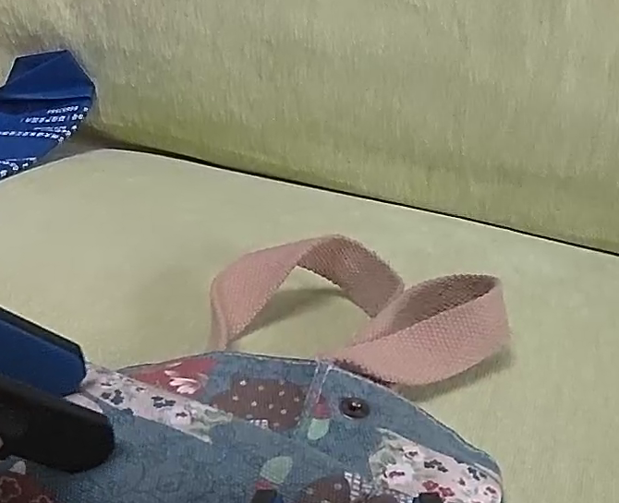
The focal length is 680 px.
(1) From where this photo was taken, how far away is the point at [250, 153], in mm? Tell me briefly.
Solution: From where the picture was taken, the point at [250, 153] is about 591 millimetres away.
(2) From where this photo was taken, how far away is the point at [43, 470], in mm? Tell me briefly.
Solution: From where the picture was taken, the point at [43, 470] is about 149 millimetres away.
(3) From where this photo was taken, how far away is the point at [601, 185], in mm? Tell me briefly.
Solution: From where the picture was taken, the point at [601, 185] is about 474 millimetres away.
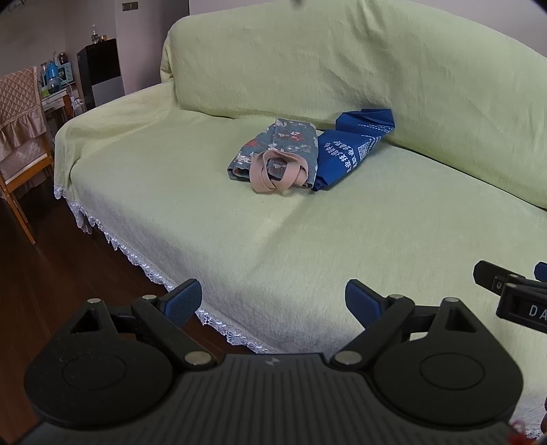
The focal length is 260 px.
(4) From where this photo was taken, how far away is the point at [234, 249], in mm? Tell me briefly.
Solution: From where the picture was taken, the point at [234, 249] is about 405 millimetres away.
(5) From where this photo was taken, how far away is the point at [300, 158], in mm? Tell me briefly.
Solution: From where the picture was taken, the point at [300, 158] is about 503 millimetres away.
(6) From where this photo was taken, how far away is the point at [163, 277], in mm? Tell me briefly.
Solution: From where the picture was taken, the point at [163, 277] is about 562 millimetres away.
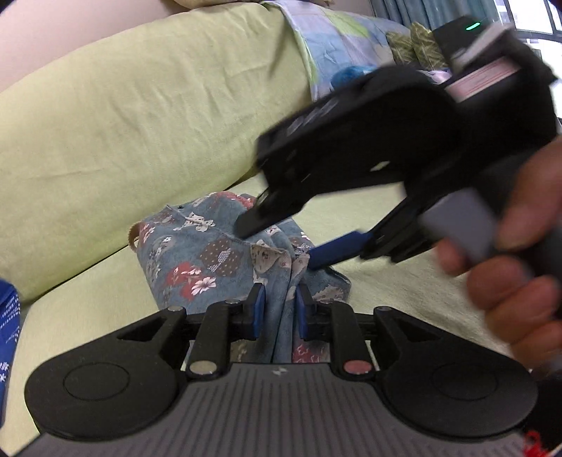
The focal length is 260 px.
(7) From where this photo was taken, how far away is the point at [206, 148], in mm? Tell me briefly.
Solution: From where the picture was taken, the point at [206, 148] is about 508 millimetres away.
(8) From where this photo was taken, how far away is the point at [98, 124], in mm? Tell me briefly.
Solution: From where the picture was taken, the point at [98, 124] is about 375 millimetres away.
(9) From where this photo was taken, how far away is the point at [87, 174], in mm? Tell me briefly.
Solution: From where the picture was taken, the point at [87, 174] is about 389 millimetres away.
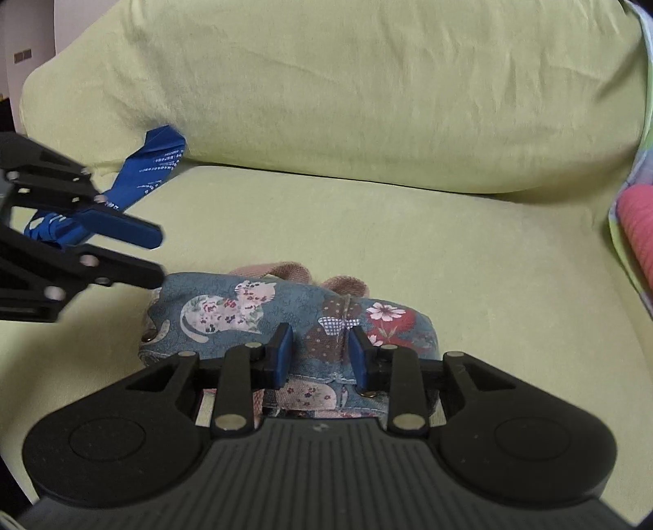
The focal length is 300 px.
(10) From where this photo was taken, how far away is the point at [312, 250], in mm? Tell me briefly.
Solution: From where the picture was taken, the point at [312, 250] is about 295 millimetres away.
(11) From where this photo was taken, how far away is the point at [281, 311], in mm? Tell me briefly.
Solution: From where the picture was taken, the point at [281, 311] is about 145 millimetres away.
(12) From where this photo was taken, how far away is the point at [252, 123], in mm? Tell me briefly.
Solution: From where the picture was taken, the point at [252, 123] is about 465 millimetres away.
